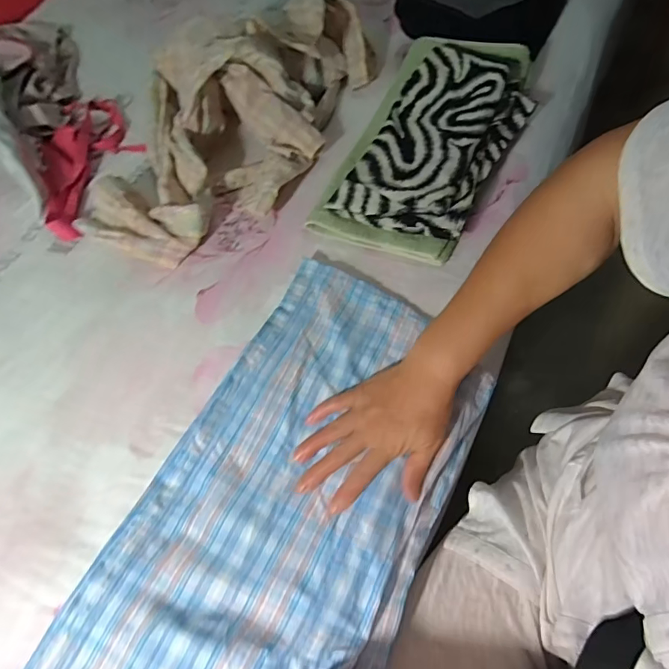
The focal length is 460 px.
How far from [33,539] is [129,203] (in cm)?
38.1

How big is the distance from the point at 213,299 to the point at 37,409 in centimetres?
20.9

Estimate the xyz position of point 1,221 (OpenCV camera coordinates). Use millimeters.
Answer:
(-450, -154, 683)

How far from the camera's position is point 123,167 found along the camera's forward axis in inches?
27.53

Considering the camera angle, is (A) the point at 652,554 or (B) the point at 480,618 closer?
(A) the point at 652,554

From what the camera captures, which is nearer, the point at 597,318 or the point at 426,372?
the point at 426,372

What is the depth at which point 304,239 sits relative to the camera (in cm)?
56.9

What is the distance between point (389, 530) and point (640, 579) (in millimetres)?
194

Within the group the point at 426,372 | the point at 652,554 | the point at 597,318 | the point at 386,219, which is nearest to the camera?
the point at 652,554

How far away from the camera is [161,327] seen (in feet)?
1.732

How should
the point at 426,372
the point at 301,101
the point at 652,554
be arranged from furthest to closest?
the point at 301,101
the point at 426,372
the point at 652,554

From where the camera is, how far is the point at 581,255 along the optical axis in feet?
1.113

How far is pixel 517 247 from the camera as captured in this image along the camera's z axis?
349mm

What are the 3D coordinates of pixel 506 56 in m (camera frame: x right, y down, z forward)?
(0.228, -0.365, 0.585)

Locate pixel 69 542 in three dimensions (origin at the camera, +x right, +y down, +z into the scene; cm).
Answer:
(-23.3, 18.6, 43.1)

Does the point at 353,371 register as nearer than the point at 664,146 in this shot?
No

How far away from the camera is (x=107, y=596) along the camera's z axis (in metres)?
0.396

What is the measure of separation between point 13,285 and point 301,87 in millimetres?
448

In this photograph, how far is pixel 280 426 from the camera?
447mm

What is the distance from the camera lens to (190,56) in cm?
64.5

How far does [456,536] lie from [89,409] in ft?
1.289

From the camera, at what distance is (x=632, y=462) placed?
0.829 ft

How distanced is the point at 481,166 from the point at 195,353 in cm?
39.3
